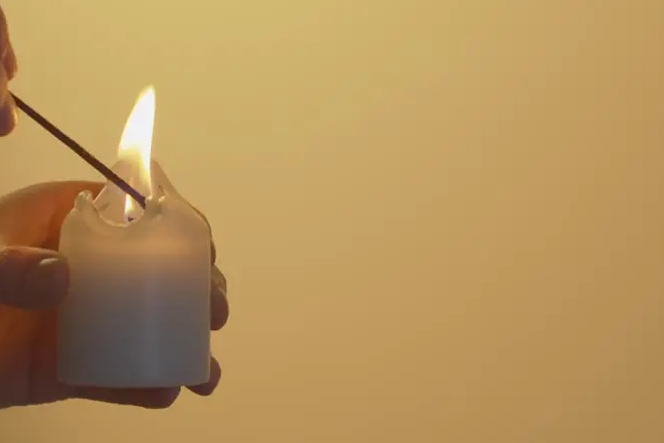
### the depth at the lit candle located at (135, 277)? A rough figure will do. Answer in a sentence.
The depth at the lit candle located at (135, 277) is 0.66 m.

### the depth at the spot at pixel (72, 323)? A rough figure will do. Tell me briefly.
The depth at the spot at pixel (72, 323) is 0.67 m.

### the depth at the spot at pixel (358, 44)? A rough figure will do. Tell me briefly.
The depth at the spot at pixel (358, 44) is 0.92 m.

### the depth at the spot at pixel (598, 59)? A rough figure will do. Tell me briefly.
The depth at the spot at pixel (598, 59) is 0.83 m.

